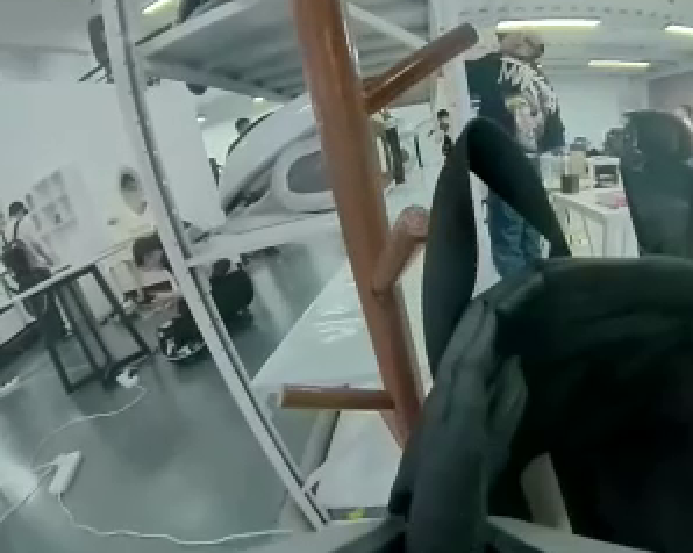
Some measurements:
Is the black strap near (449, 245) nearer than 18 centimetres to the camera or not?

Yes.

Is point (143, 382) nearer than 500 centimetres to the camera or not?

Yes.

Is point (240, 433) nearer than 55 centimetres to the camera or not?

No.

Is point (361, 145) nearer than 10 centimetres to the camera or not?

No.

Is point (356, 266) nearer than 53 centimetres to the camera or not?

Yes.

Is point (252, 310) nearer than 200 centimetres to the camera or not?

No.

